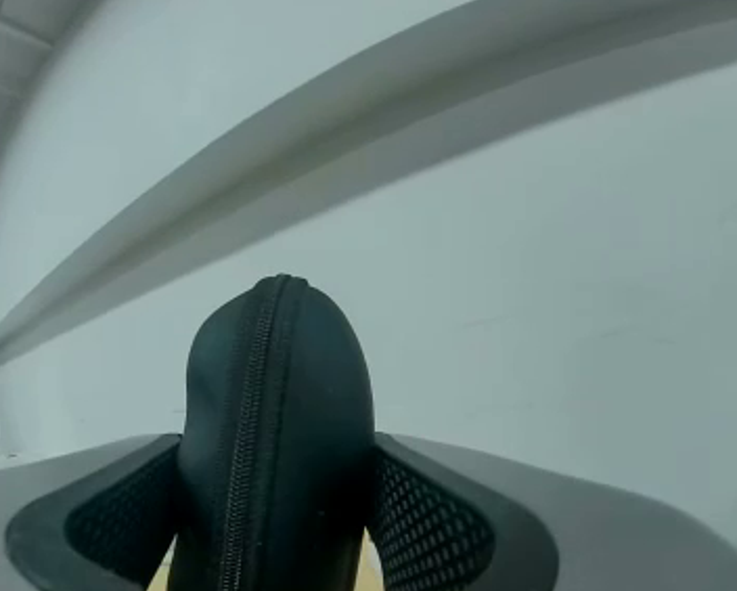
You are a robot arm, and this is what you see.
Input: How far does point 204,36 lie from the point of view of this shot?
Output: 524 millimeters
Input: What's the distance to point 72,403 from the camera position?
Output: 868 millimeters
Input: Estimate how far from the lens point 97,22 is.
Output: 746 millimeters
Input: What's the z-distance of point 409,351 from the camera?
Output: 555 millimeters
Input: i need the depth for point 319,45
Output: 442 millimeters
Input: Give me the direct distance from point 319,210 to point 204,36.
Output: 503 millimeters
Input: Estimate the distance from the camera to point 181,68.
Output: 538 millimeters
